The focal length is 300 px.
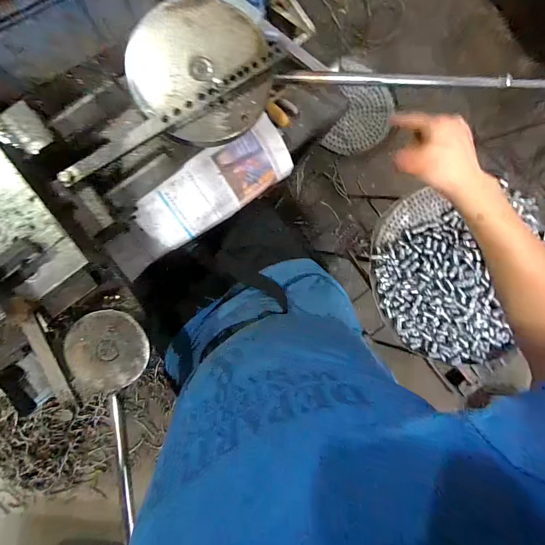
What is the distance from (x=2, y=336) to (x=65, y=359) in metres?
0.277

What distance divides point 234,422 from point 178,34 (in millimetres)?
465

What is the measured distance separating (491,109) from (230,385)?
5.144 ft

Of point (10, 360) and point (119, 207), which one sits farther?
point (10, 360)

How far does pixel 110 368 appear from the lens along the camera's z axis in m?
0.366

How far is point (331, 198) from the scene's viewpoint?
129.0cm

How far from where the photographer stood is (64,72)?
0.466 meters

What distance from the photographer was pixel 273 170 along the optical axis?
0.524 m

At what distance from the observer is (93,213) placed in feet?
1.197

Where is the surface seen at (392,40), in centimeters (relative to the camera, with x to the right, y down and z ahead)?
(52.1, -103.0, 130.4)

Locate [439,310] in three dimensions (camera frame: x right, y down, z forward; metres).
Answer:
(0.310, 0.068, 0.605)

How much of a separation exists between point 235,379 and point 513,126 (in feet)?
5.324

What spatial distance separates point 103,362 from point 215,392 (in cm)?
15.7

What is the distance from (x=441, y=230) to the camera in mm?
633

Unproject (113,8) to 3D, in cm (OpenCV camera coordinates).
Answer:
(-24.4, -40.2, 40.9)

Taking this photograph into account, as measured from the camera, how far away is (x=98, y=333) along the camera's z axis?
13.98 inches

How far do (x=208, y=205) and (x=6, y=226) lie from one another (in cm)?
27.4

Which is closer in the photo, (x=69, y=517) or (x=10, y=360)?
(x=10, y=360)

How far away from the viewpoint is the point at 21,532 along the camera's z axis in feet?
4.135

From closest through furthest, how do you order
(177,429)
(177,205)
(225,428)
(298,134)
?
1. (225,428)
2. (177,429)
3. (177,205)
4. (298,134)

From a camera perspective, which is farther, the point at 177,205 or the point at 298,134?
the point at 298,134

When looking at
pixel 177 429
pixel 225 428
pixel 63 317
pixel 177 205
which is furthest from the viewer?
pixel 177 205

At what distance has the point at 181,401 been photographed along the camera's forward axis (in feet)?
1.155
